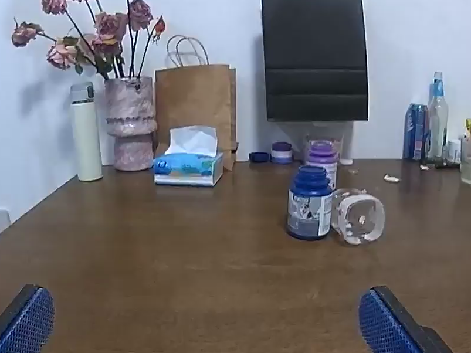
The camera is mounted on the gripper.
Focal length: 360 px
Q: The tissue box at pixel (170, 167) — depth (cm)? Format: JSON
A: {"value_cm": 76.0}
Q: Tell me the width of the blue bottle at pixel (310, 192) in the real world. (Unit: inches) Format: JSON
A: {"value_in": 2.4}
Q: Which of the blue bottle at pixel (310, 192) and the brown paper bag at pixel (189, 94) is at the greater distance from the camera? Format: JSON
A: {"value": "brown paper bag"}
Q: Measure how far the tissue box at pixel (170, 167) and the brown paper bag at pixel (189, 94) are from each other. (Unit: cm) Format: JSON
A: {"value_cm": 23.1}
